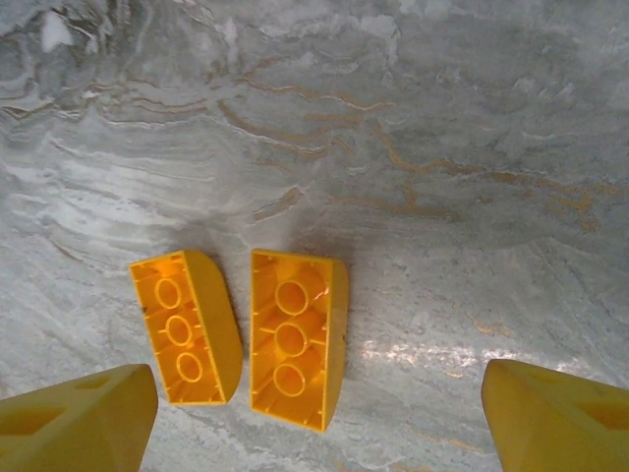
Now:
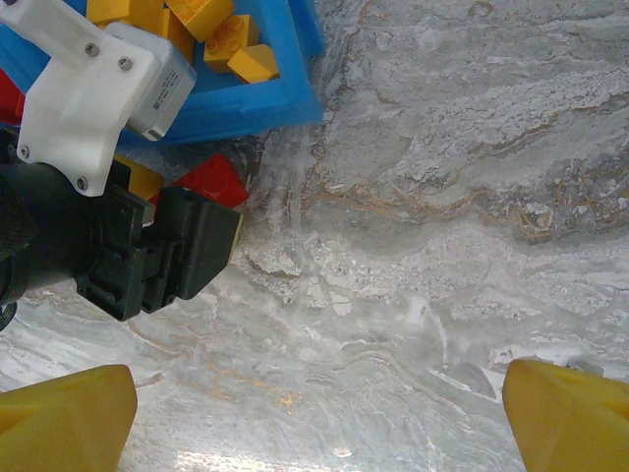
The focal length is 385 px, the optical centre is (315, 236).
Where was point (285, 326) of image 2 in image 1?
[570, 42]
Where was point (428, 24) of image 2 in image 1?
out of view
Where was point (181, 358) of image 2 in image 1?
[332, 155]
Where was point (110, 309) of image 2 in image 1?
moved
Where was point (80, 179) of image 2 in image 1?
moved
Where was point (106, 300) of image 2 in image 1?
moved
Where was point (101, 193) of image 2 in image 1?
moved
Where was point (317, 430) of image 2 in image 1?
out of view
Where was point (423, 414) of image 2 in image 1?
out of view
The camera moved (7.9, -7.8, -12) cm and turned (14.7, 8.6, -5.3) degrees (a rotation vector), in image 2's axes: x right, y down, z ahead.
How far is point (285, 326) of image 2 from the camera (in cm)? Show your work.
Match in image 1: (570, 42)
Lens distortion: small
With the camera's turn undone = (570, 42) rotated by (-14.7, -8.6, 5.3) degrees = (488, 181)
Disparity in x = 488 − 285 = 203 px
Pixels from centre = 488 − 315 = 173 px
Depth = (focal length × move right − pixels from centre × move ahead) / disparity = (385 × 7.9 − 173 × (-12)) / 203 = (3041.5 − (-2076)) / 203 = 5117.5 / 203 = 25.2 cm
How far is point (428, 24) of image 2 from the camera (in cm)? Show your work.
Match in image 1: out of view, so can't triangulate
Estimated depth ≈ 24.9 cm
